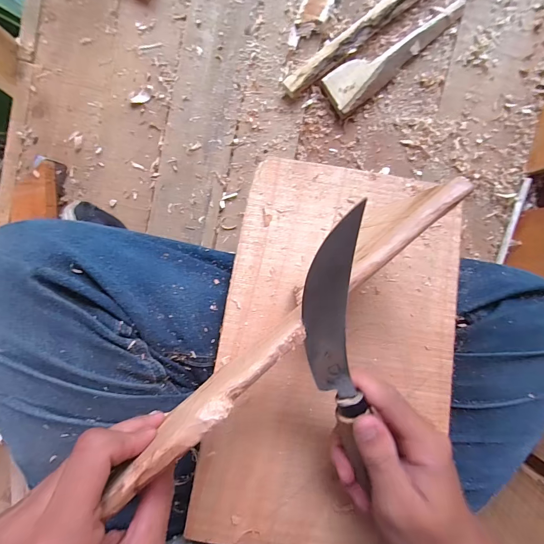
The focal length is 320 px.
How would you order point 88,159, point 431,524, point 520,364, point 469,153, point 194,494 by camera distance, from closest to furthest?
point 431,524
point 194,494
point 520,364
point 88,159
point 469,153

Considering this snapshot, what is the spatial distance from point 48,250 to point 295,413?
8.75 inches

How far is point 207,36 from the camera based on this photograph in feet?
1.42

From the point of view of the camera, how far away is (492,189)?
47.6 centimetres

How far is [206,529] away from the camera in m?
0.24

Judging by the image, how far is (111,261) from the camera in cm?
24.7

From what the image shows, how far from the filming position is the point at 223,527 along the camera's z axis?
24.3 cm

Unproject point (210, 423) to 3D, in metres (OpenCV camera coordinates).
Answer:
(-0.030, 0.074, 0.155)

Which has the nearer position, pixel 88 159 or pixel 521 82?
pixel 88 159

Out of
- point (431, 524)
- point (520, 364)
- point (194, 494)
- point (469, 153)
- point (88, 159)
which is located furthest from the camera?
point (469, 153)

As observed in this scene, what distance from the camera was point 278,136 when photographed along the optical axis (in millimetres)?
446

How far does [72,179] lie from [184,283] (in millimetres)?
273

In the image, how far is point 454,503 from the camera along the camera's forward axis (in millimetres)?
180

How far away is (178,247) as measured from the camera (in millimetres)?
310

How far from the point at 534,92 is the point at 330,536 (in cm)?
60.8

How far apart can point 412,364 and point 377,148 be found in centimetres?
31.8

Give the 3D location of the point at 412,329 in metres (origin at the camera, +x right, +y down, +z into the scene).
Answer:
(0.123, 0.051, 0.283)

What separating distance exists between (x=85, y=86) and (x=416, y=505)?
0.54 meters

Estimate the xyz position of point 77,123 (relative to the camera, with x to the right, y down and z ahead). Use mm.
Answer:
(-250, -190, 422)

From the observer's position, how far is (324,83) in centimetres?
43.7

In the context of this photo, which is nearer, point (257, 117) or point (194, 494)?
point (194, 494)

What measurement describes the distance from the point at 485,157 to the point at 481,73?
0.12m

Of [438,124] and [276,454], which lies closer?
[276,454]
